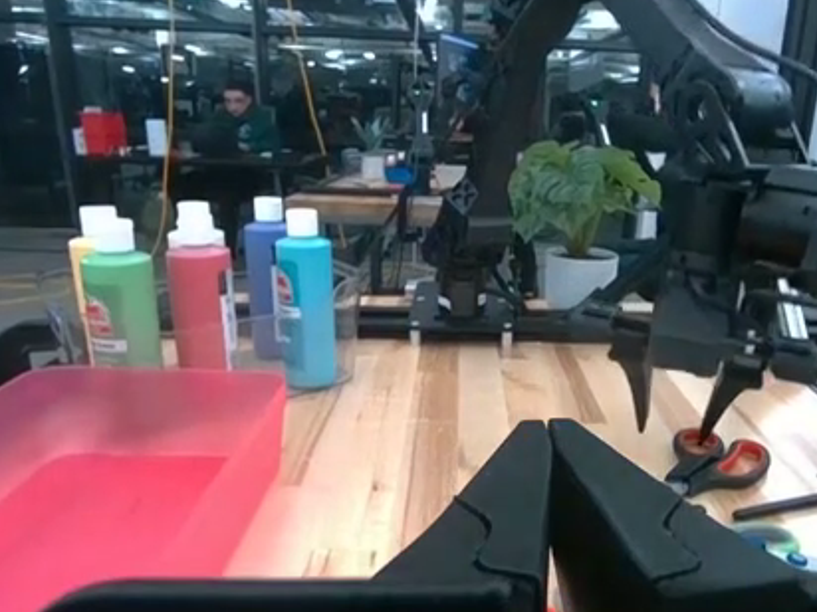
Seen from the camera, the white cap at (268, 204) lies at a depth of 0.65 m.
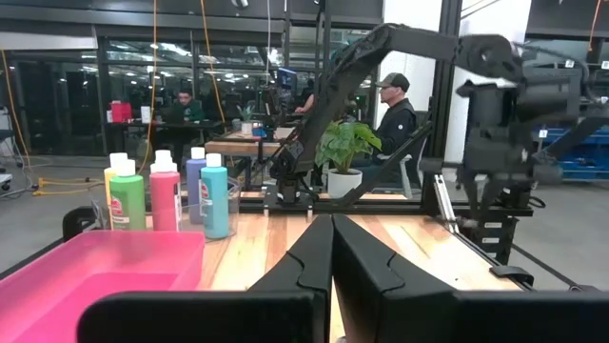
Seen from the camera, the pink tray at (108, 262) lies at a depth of 0.50 m.
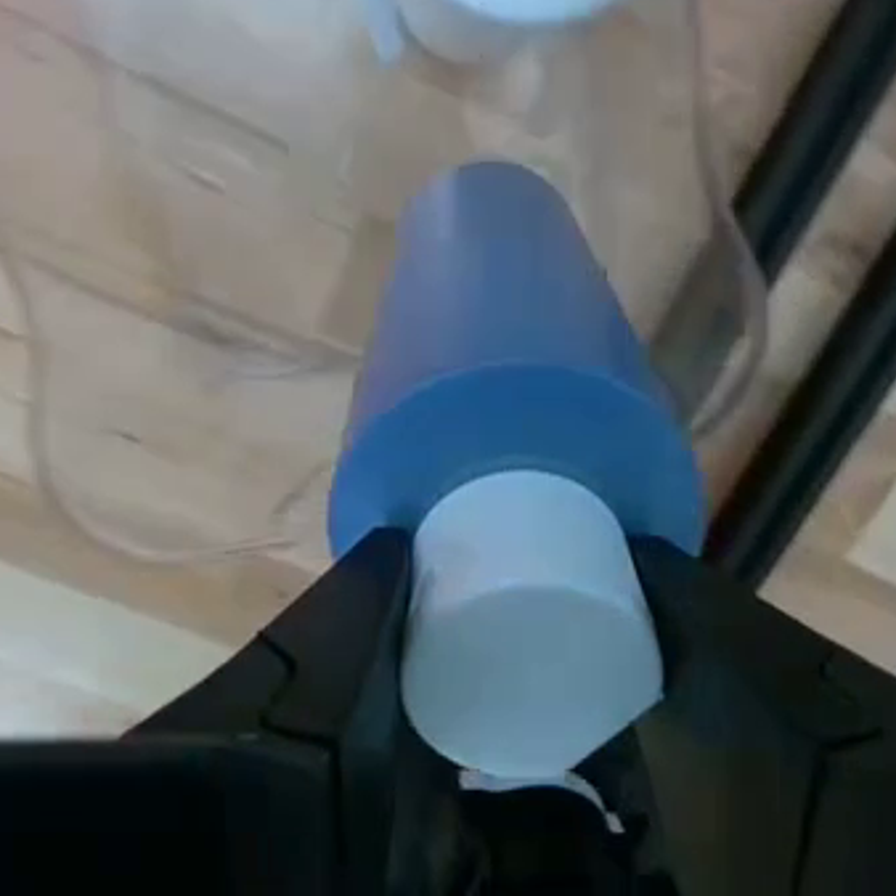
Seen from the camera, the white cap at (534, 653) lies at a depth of 0.09 m.
